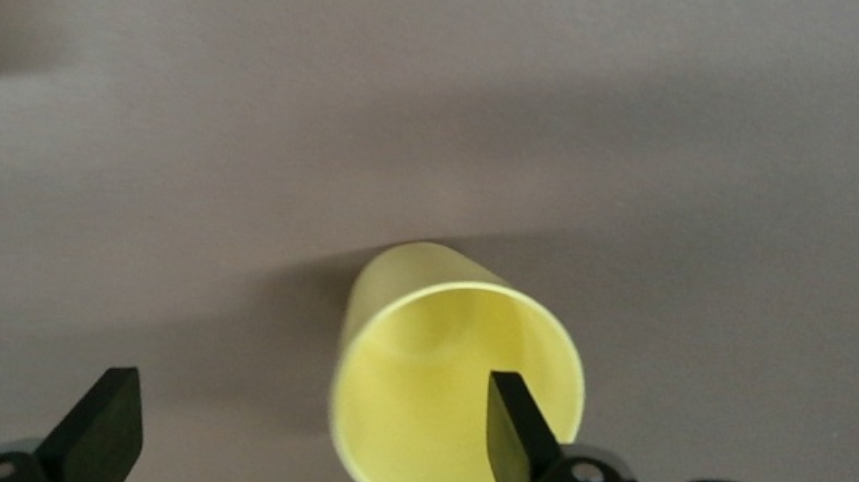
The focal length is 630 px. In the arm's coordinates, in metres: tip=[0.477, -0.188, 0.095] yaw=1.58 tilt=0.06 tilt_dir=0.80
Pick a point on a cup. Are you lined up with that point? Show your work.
Cup: pixel (432, 322)
Going straight down, the gripper lands at: (318, 294)
Gap right in the picture ≈ 0.048 m
Gap up in the picture ≈ -0.012 m
Picture right, in the arm's axes = (cos(yaw), sin(yaw)) = (cos(1.58), sin(1.58)) = (-0.009, 1.000)
Picture up, in the arm's axes = (-sin(yaw), cos(yaw)) = (-1.000, -0.009)
Move = gap right * picture right + gap up * picture up = 0.048 * (-0.009, 1.000) + (-0.012) * (-1.000, -0.009) = (0.012, 0.048) m
Goal = tip + move = (0.477, -0.188) + (0.012, 0.048) = (0.489, -0.140) m
Length of the move = sqrt(0.012^2 + 0.048^2) = 0.049 m
Lined up (within 0.02 m)? 0.049 >= 0.02, so no
